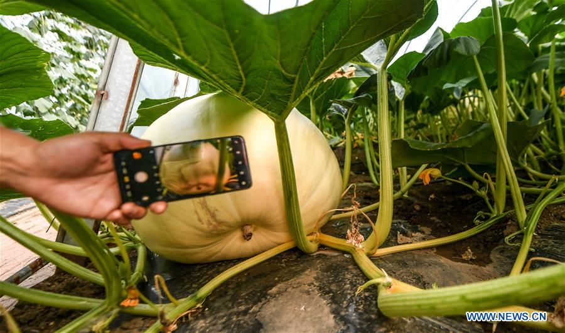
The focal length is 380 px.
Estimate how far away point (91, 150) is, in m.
0.413
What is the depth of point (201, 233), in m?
0.652
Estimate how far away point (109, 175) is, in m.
0.437
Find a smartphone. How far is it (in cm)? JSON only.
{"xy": [182, 170], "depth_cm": 47.8}
